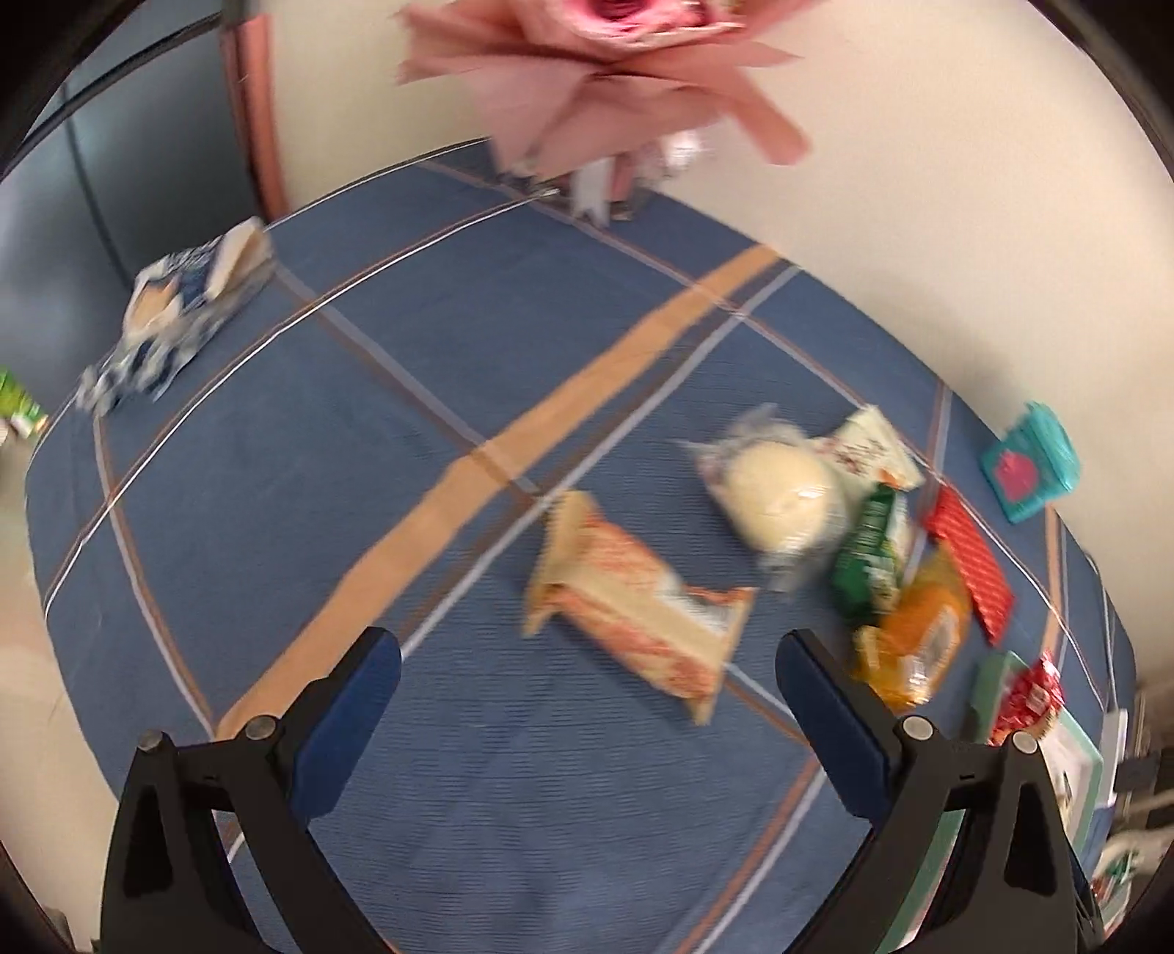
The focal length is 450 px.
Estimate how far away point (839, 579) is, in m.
0.204
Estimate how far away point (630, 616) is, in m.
0.164
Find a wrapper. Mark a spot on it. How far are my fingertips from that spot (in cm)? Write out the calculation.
Where the fingertips would meet: at (584, 622), depth ≈ 13.1 cm
Wrapper: at (674, 634), depth ≈ 16.6 cm
Ahead = object depth − fingertip depth = 16.6 − 13.1 = 3.5 cm
Right of the fingertips ≈ 3.4 cm
Down from the fingertips ≈ 1.5 cm
Distance = √(ahead² + right² + down²) = √(3.5² + 3.4² + 1.5²) = 5.1 cm
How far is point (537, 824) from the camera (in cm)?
15.3
